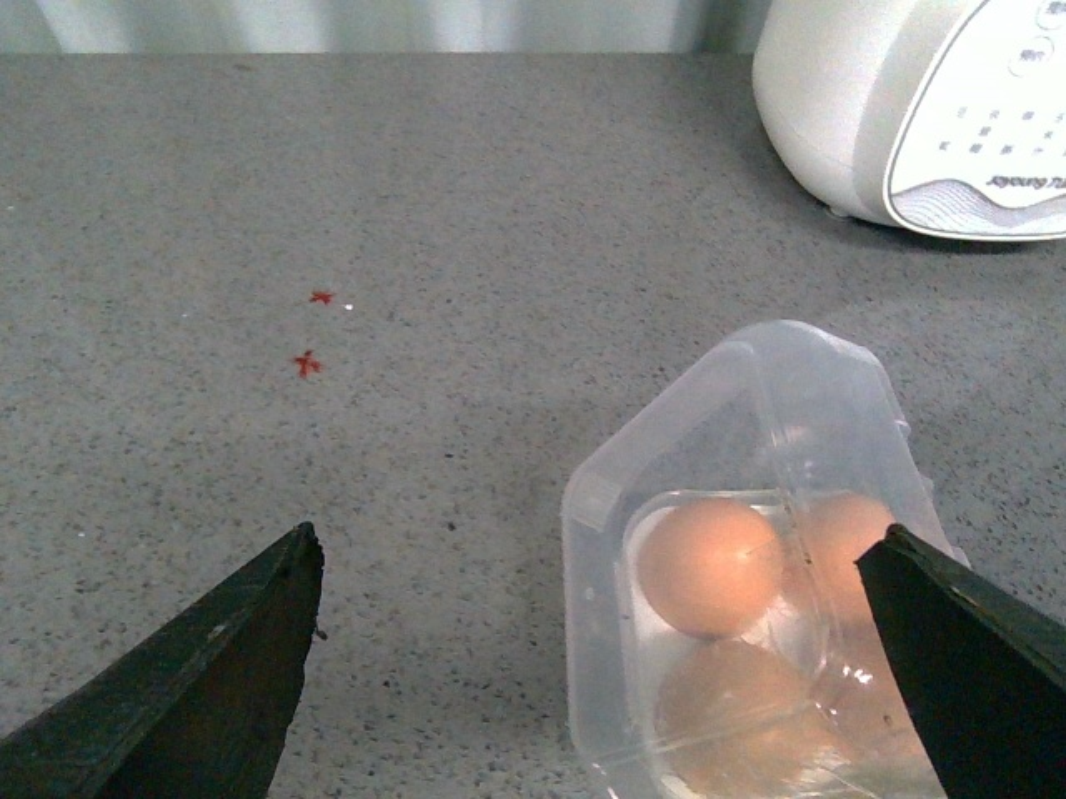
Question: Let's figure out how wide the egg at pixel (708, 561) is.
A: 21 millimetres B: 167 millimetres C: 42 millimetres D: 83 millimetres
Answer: C: 42 millimetres

